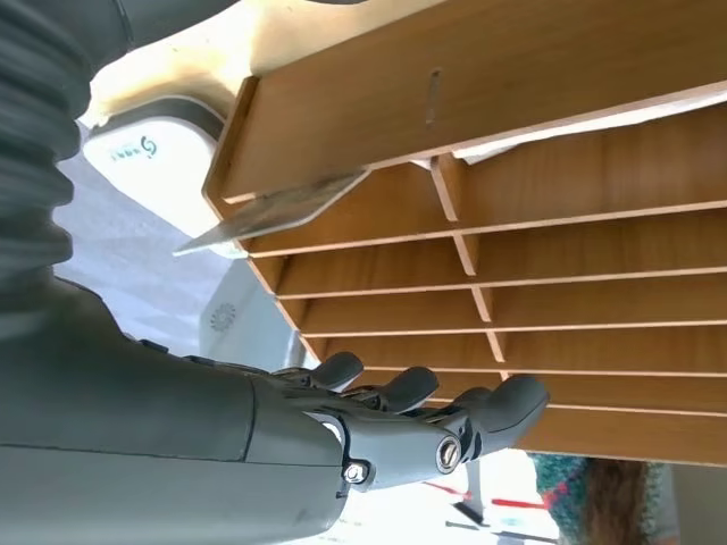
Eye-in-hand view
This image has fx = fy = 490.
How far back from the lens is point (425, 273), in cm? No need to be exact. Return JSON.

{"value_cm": 21}

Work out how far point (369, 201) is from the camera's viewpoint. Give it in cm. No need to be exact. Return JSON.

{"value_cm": 21}

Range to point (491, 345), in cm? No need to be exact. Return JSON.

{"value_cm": 21}

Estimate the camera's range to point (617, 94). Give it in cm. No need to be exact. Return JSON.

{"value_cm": 13}

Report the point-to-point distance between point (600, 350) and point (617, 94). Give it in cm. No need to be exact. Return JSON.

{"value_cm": 12}

